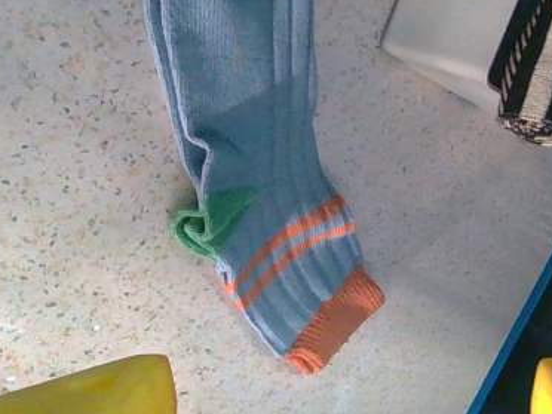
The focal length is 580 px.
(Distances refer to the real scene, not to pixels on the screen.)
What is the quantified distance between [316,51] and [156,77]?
9.7 centimetres

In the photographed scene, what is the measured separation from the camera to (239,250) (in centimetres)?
31.9

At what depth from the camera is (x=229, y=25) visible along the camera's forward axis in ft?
0.863

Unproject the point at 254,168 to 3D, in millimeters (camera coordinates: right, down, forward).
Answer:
(-11, -20, 306)

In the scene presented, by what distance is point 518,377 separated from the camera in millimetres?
750

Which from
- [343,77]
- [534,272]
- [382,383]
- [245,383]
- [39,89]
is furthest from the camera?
[534,272]

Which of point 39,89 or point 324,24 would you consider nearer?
point 39,89

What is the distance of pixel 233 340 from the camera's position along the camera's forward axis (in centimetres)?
37.1

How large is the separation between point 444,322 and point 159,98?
0.403 m

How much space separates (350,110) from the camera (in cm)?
35.5

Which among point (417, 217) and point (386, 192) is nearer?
point (386, 192)

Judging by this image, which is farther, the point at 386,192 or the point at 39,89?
the point at 386,192

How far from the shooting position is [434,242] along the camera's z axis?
48.9 cm

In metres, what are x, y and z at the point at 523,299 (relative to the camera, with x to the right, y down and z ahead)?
(0.306, 0.115, 0.691)

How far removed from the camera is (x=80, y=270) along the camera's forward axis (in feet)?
0.923

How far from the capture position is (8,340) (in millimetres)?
273

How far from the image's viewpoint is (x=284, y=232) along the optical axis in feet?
1.126

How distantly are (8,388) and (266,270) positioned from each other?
0.142 m

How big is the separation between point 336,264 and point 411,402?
0.890 ft

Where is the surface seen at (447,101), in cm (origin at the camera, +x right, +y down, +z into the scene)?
(12.9, -7.9, 41.9)

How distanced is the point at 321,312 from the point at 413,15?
20.3cm

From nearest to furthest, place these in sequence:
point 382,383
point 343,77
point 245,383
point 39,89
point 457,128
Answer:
1. point 39,89
2. point 343,77
3. point 245,383
4. point 457,128
5. point 382,383

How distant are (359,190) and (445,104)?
3.90 inches
